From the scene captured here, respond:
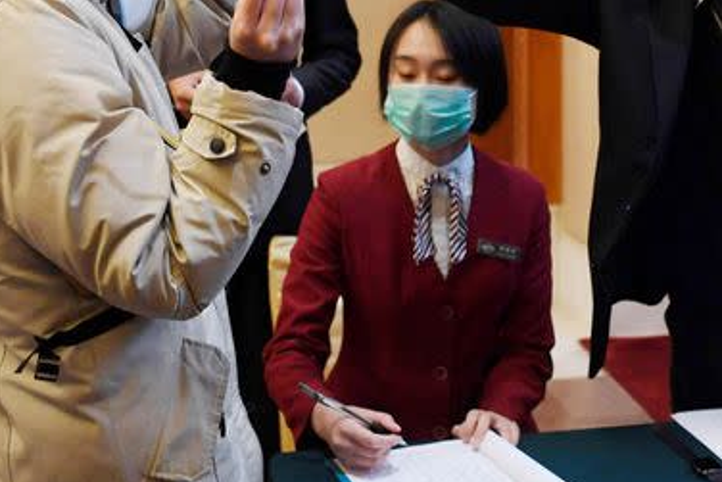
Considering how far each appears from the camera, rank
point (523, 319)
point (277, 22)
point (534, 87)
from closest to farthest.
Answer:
point (277, 22)
point (523, 319)
point (534, 87)

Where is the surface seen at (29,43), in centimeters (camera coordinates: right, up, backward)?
(-31, 19, -121)

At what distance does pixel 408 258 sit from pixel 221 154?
2.96 feet

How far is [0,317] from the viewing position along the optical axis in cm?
136

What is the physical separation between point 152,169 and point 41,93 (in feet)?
0.41

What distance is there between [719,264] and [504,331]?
430 millimetres

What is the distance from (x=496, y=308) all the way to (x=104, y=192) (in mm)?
1035

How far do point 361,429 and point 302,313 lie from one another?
471mm

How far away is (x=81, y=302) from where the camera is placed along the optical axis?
135 centimetres

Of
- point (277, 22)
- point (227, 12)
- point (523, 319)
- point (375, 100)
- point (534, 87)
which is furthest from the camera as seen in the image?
point (375, 100)

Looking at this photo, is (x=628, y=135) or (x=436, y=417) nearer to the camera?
(x=628, y=135)

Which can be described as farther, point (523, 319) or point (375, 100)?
point (375, 100)

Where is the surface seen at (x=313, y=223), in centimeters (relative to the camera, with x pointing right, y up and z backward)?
(-8, 3, -215)

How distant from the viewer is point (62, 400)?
1.37 metres

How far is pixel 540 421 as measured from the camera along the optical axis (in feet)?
13.0

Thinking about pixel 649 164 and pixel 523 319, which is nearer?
pixel 649 164

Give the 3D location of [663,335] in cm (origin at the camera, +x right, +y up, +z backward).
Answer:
(109, -34, -450)

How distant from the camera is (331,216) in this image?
2133mm

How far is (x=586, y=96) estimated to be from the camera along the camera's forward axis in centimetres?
461

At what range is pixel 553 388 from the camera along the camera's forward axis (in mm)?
4225

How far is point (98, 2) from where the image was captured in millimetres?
1344

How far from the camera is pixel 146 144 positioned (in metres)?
1.24

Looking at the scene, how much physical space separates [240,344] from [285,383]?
2.72 feet
